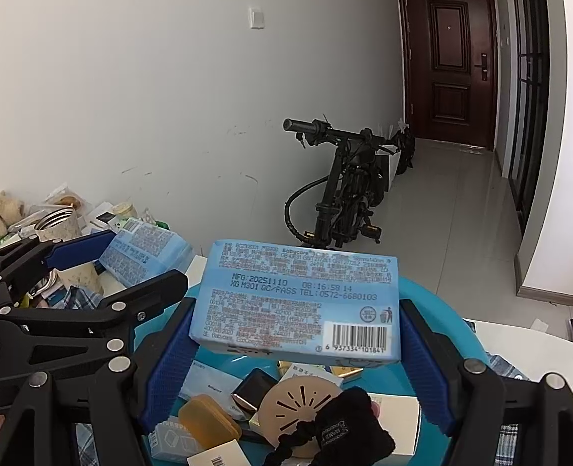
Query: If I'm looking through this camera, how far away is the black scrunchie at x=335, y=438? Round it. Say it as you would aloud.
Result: Eighteen centimetres
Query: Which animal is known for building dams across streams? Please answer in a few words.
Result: The beaver
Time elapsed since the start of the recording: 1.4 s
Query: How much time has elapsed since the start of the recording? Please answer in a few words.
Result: 1.4 seconds
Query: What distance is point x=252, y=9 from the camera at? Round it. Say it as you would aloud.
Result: One hundred two centimetres
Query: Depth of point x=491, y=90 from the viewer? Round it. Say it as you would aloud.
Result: Two hundred eighty-one centimetres
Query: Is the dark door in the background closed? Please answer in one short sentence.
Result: Yes, the dark door in the background is closed.
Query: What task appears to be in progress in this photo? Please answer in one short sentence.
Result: A gripper is moving a light blue pack over a blue basin of assorted items.
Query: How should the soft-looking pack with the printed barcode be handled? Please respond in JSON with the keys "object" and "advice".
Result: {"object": "pack with the printed barcode", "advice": "Hold it by opposite sides with gentle, even pressure to avoid crushing or tearing it."}
